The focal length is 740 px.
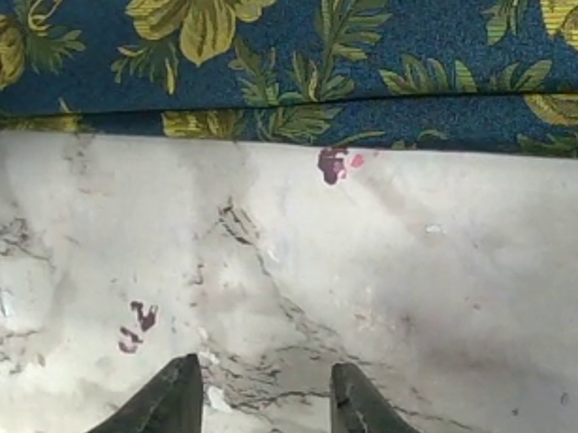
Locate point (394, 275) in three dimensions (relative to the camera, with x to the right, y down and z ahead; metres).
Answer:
(0.024, 0.014, 0.170)

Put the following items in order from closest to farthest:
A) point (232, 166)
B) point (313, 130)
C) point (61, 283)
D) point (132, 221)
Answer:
point (313, 130), point (232, 166), point (132, 221), point (61, 283)

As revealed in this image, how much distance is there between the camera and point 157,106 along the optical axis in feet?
0.62

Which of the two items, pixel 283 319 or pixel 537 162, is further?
pixel 283 319

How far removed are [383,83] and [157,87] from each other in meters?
0.06

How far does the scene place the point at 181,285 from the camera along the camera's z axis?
0.21m

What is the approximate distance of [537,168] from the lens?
0.15 meters

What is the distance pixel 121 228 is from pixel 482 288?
109 mm

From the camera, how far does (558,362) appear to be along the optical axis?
5.93 inches

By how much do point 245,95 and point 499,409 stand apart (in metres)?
0.09

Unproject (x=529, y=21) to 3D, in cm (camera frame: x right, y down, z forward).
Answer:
(4.3, -3.4, 13.3)

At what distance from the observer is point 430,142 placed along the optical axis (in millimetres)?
156

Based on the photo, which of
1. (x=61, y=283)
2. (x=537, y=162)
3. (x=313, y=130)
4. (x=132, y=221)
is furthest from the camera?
(x=61, y=283)

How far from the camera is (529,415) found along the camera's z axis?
0.509 feet

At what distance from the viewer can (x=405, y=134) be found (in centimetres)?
15.8

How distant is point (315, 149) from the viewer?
0.18 metres

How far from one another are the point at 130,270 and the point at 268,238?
0.05 meters

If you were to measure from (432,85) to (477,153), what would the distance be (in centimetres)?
2.0

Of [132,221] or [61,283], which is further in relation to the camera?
[61,283]

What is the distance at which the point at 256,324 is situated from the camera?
0.635 ft

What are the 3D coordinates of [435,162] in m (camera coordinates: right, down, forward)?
(0.032, -0.011, 0.161)

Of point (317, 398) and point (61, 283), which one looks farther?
point (61, 283)

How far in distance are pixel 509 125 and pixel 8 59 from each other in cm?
14.2
